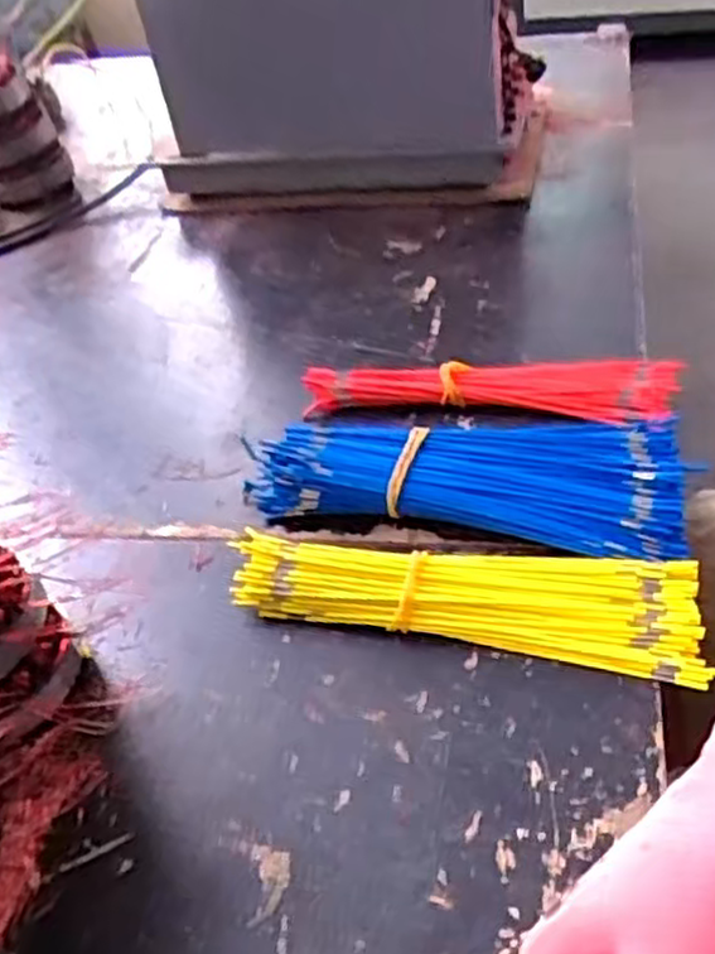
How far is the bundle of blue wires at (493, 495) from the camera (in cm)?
52.3
